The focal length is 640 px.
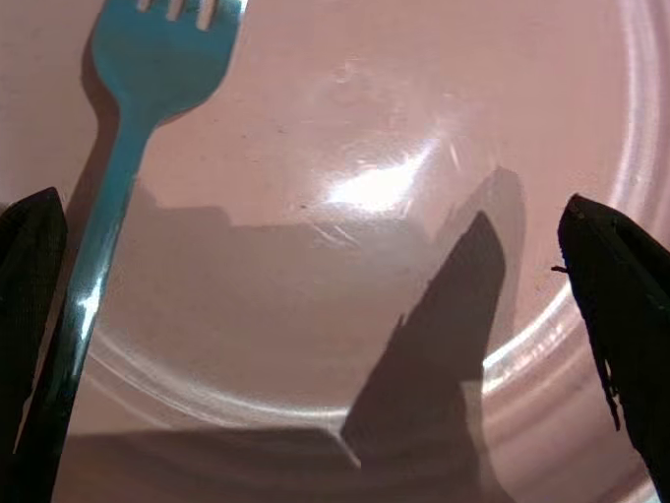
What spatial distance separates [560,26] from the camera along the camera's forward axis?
158 mm

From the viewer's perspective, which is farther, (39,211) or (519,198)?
(519,198)

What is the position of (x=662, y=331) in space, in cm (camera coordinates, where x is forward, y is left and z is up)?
(9.2, -4.3, -1.1)

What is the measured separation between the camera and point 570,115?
15.8cm

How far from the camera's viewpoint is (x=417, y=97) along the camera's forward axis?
14.4 centimetres

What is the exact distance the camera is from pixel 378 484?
0.443ft

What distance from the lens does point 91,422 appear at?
11.7 cm

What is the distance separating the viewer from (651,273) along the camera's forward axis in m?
0.101

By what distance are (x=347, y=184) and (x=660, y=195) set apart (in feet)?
0.257

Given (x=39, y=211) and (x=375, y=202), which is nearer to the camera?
(x=39, y=211)

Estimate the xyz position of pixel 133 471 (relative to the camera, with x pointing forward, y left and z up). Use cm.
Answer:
(11.7, 3.8, -4.2)

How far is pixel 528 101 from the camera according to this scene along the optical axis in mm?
154

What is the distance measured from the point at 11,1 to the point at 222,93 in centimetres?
4.6

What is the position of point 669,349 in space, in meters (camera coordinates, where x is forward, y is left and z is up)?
(0.091, -0.044, -0.013)

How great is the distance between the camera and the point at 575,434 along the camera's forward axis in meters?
0.142

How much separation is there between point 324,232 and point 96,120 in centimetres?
5.2

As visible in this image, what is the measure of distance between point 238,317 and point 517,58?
0.287ft

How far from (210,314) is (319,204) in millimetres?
32

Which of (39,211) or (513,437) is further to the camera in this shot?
(513,437)

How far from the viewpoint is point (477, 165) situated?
14.8cm
